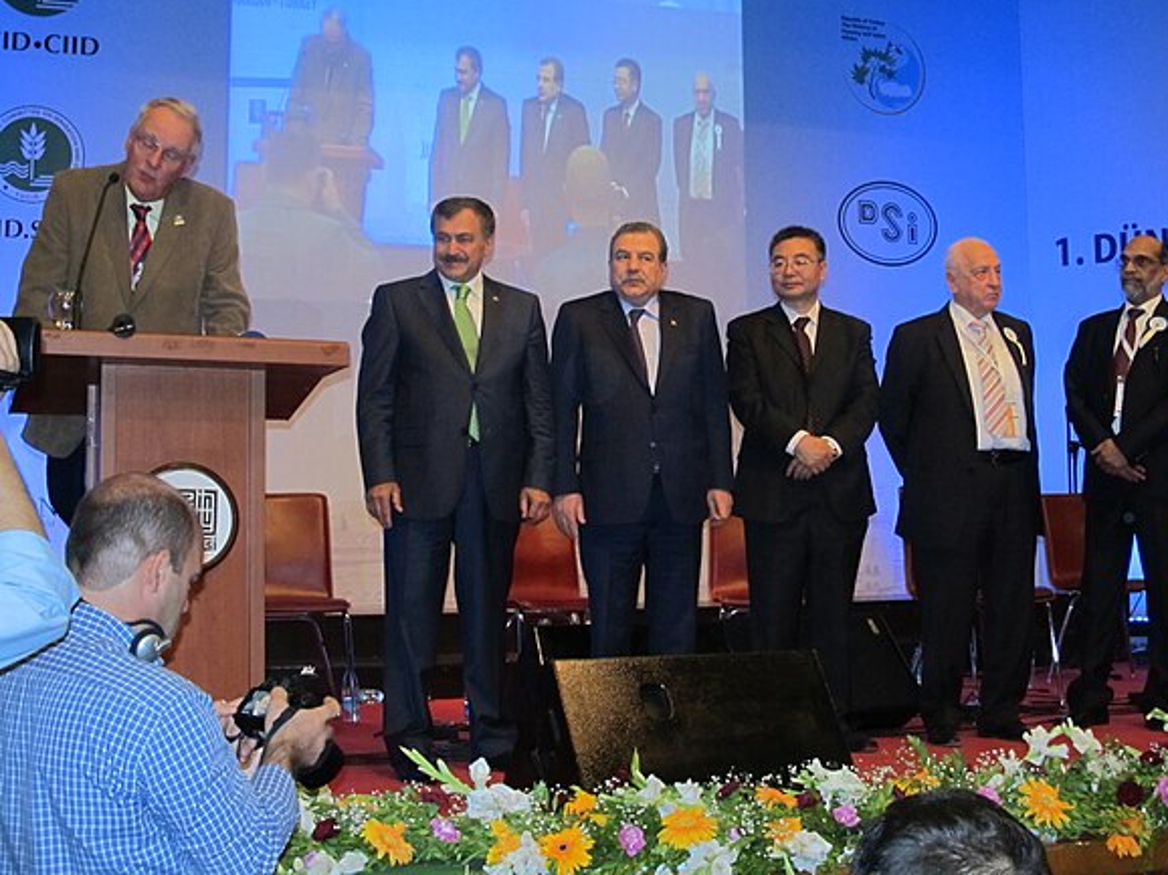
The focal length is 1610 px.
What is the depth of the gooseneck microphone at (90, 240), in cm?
363.5
